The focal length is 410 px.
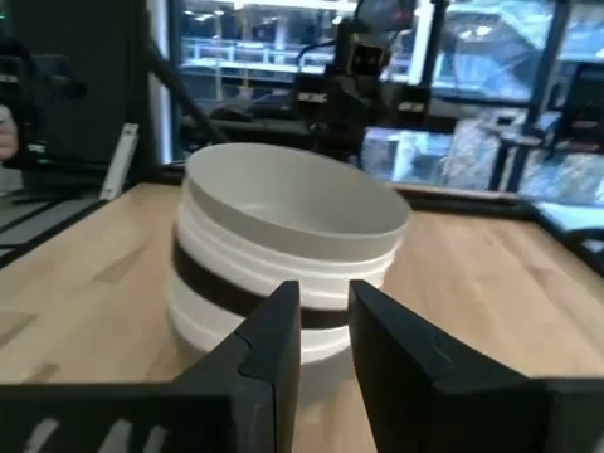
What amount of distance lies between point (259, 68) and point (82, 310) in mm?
3730

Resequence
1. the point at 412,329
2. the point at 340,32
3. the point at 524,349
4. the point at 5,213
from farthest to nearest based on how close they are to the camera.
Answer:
the point at 5,213, the point at 340,32, the point at 524,349, the point at 412,329

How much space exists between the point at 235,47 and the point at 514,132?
2.49 metres

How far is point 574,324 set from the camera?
448 mm

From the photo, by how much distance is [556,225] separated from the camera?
0.71 m

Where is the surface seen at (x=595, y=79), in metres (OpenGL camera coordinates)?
(1.495, 0.747, -2.107)

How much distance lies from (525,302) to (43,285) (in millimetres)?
538

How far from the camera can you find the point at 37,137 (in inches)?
30.93

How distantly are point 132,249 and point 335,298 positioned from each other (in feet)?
1.17

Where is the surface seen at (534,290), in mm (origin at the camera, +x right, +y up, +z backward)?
(288, -79, -514)

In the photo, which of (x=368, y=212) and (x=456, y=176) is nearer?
(x=368, y=212)

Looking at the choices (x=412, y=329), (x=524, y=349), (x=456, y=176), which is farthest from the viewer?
(x=456, y=176)

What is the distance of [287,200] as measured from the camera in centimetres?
35.6

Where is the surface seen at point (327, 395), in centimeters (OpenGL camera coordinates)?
(2.0, -13.1, -31.6)

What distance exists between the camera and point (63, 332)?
0.35 meters

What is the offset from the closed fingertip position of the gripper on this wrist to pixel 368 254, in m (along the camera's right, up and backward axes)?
(0.031, 0.002, -0.128)

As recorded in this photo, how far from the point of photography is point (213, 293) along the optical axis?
0.24m

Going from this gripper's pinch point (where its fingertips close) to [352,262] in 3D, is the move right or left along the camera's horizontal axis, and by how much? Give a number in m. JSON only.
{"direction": "right", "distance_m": 0.022}

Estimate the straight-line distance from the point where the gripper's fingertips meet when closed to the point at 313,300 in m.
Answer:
0.13

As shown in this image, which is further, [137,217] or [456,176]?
[456,176]

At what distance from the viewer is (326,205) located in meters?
0.35

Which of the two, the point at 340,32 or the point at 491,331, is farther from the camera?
the point at 340,32

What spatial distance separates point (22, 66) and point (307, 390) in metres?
0.74

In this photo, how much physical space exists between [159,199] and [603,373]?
0.64 meters

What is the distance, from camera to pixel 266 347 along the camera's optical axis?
6.8 centimetres

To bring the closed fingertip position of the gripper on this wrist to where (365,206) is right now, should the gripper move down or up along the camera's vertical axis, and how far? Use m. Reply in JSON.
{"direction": "up", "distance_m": 0.034}

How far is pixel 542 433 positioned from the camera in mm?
38
